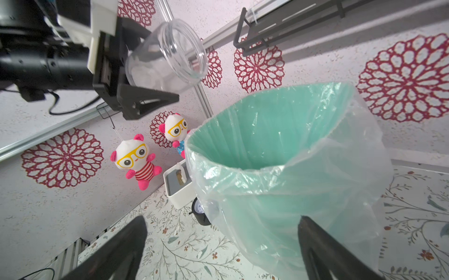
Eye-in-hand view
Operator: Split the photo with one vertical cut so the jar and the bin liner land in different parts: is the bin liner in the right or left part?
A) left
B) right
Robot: B
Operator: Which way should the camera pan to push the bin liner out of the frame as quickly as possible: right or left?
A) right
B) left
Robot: B
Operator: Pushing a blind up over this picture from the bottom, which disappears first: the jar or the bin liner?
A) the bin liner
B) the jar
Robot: A
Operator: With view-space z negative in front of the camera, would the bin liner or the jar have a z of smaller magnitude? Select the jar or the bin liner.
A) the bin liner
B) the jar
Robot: A
